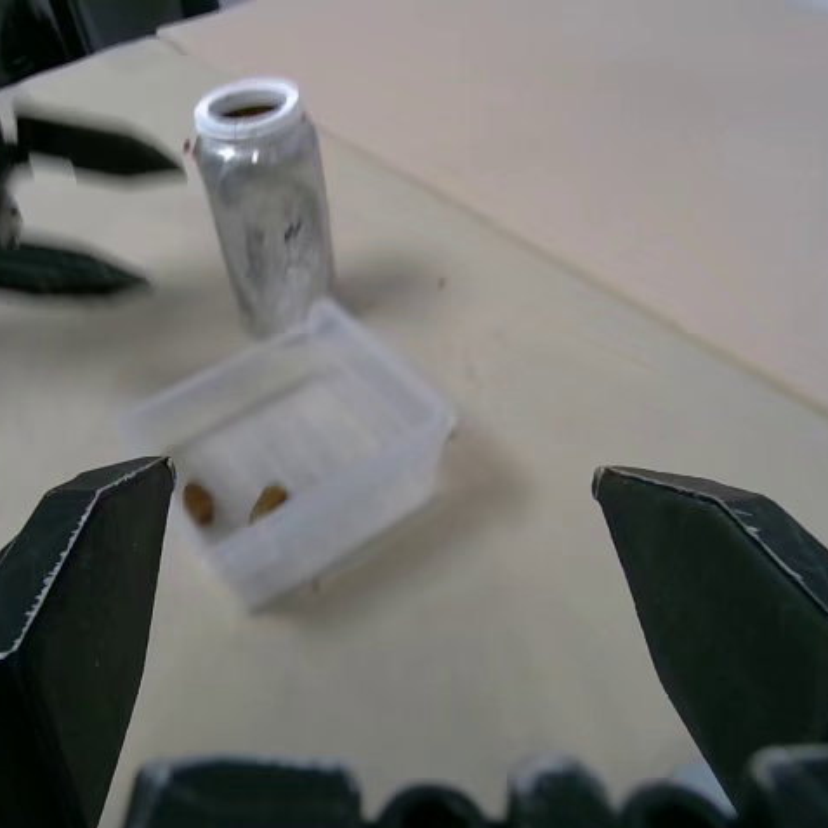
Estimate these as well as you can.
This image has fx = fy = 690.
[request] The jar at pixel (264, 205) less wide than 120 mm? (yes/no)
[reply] Yes
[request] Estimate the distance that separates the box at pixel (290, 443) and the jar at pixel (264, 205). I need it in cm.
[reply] They're about 10.3 cm apart.
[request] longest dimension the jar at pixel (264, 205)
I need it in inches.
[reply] That's around 4.3 in.
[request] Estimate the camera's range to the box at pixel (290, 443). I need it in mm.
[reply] About 288 mm.
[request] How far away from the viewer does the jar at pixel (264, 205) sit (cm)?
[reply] Looks like 29.7 cm.
